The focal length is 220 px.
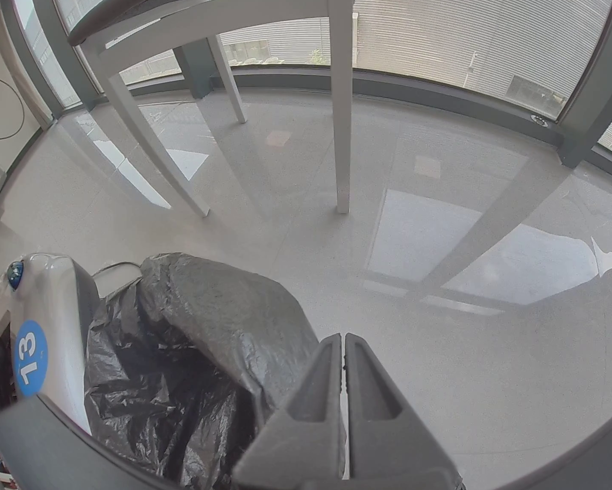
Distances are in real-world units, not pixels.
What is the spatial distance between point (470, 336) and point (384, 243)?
0.227 metres

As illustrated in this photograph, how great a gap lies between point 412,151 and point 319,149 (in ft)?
0.807

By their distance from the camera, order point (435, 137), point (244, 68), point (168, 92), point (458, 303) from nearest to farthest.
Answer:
1. point (458, 303)
2. point (435, 137)
3. point (244, 68)
4. point (168, 92)

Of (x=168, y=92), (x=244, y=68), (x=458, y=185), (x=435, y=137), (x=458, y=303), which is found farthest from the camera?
(x=168, y=92)

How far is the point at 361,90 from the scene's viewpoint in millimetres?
623

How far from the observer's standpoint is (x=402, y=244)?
0.388 metres

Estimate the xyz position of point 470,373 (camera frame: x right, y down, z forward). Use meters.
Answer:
(0.252, 0.215, 0.266)

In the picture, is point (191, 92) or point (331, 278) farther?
point (191, 92)

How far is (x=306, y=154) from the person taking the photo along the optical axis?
0.539m

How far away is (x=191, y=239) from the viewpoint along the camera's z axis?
1.555ft

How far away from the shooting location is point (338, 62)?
18.4 centimetres

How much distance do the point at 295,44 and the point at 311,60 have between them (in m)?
0.086

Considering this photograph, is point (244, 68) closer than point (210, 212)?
No

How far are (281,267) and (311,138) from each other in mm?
372

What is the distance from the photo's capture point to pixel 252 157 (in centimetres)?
56.4

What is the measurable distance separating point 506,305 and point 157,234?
765mm

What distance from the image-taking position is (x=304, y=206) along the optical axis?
464 millimetres

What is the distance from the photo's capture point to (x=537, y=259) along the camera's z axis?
306mm

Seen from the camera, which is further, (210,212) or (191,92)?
(191,92)

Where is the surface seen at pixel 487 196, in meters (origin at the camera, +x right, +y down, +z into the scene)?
(0.421, -0.106, 0.395)

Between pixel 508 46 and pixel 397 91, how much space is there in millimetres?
397

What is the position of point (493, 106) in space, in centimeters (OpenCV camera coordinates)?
(59.5, -44.1, 45.9)

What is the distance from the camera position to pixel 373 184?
463 mm
